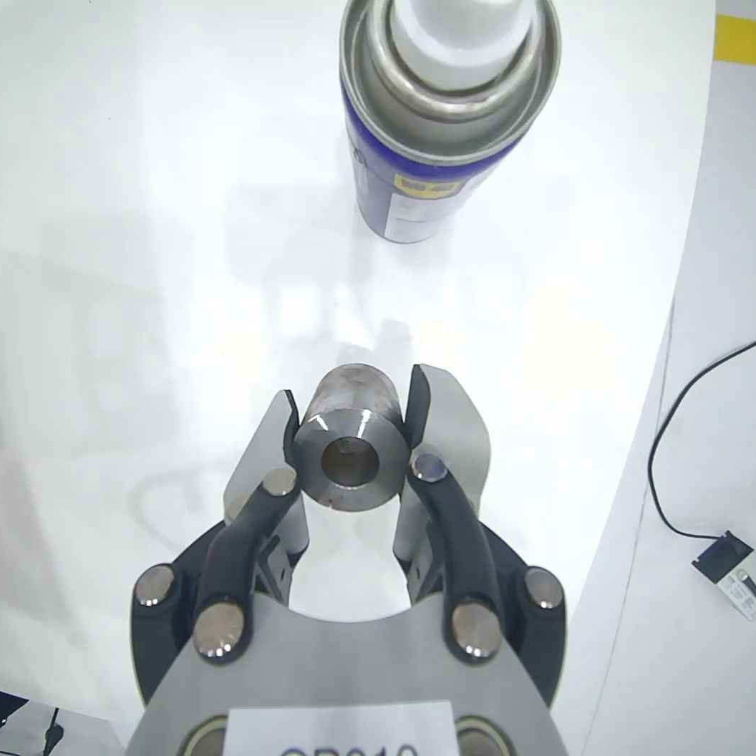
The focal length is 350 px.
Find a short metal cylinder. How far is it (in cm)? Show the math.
Location: (351, 459)
Endpoints: (294, 449), (403, 427)
Apparent span = √((403 - 294)² + (449 - 427)²) = 111 px
Real span ≈ 3.2 cm
Distance = focal length × real span / apparent span = 350 × 3.2 / 111 = 10.1 cm
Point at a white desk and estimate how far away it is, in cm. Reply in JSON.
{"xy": [94, 215], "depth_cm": 16.1}
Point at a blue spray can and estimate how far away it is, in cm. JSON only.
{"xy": [418, 164], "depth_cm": 7.1}
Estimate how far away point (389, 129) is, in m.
0.07
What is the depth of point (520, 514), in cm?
19.2
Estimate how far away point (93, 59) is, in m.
0.14
